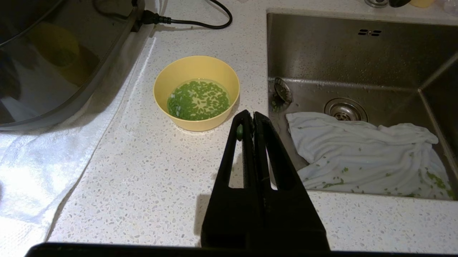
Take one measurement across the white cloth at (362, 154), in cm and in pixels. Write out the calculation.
Actual span ≈ 27.3 cm
Endpoints: (296, 149), (440, 160)
Apparent span = sqrt((440 - 296)^2 + (160 - 149)^2) = 144 px
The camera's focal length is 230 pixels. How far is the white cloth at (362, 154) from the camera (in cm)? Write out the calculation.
Distance from the camera = focal length * actual span / apparent span = 230 * 27.3 / 144 = 43.6 cm
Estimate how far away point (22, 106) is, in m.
0.215
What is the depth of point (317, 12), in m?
0.440
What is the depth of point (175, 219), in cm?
25.5
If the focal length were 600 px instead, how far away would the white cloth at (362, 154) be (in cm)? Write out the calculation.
Distance from the camera = focal length * actual span / apparent span = 600 * 27.3 / 144 = 113.8 cm
